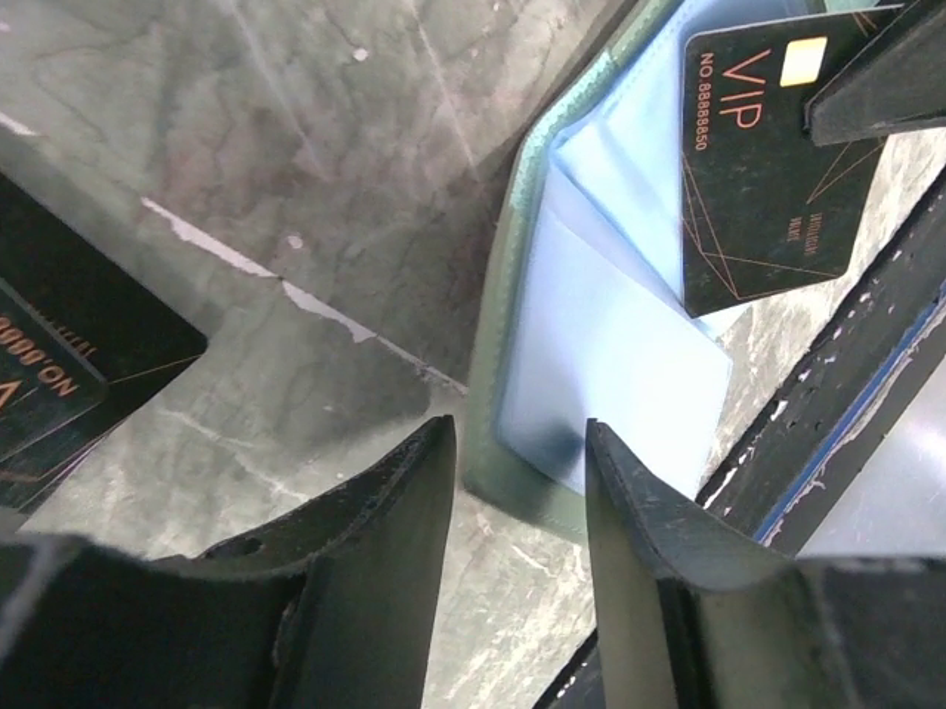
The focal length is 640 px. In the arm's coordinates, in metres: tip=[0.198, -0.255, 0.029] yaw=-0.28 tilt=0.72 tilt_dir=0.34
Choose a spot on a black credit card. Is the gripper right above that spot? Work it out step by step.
Black credit card: at (9, 384)
Going straight down, the gripper lands at: (519, 433)
Offset right in the picture: about -0.085 m
Offset up in the picture: about 0.036 m
Picture right, in the arm's axes = (cos(yaw), sin(yaw)) = (cos(-0.28), sin(-0.28)) = (0.961, -0.276)
Picture up, in the arm's axes = (-sin(yaw), cos(yaw)) = (0.276, 0.961)
Move = offset right * picture right + offset up * picture up = -0.085 * (0.961, -0.276) + 0.036 * (0.276, 0.961) = (-0.072, 0.058) m
New position = tip + move = (0.198, -0.255) + (-0.072, 0.058) = (0.126, -0.197) m
Distance to move = sqrt((-0.072)^2 + 0.058^2) = 0.092 m
Lined up (within 0.02 m)? 0.092 >= 0.02, so no
